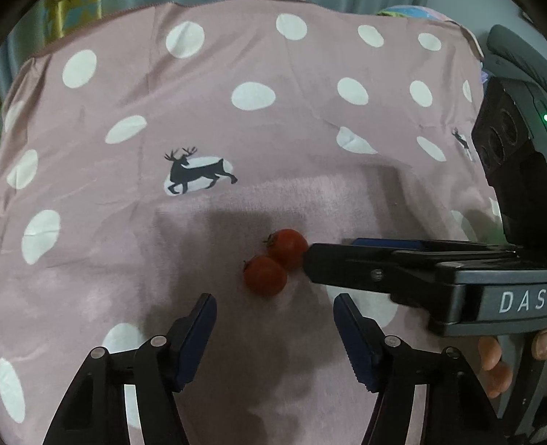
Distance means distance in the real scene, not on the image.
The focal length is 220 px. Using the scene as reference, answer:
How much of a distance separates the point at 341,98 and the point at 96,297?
44.2 centimetres

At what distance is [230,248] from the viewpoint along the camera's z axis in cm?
15.7

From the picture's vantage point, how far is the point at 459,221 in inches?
8.81

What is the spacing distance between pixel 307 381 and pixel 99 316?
15.4 centimetres

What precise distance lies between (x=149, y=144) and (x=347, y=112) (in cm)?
30.4

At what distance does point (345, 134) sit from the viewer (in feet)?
0.858

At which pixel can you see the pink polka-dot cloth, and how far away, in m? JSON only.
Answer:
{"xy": [313, 143], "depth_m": 0.256}

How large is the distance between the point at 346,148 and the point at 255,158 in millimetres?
108

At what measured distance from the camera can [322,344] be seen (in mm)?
137

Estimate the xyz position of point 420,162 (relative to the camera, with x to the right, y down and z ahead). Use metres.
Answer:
(0.224, -0.095, 0.281)

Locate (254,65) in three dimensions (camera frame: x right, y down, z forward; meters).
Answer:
(-0.033, -0.269, 0.314)

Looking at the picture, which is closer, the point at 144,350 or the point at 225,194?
the point at 144,350

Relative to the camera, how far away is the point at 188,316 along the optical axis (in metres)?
0.089

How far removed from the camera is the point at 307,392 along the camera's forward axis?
115mm

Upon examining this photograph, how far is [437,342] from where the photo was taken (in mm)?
134

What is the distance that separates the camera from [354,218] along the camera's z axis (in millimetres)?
192

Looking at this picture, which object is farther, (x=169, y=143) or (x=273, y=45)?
(x=273, y=45)

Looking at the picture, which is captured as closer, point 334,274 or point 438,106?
point 334,274
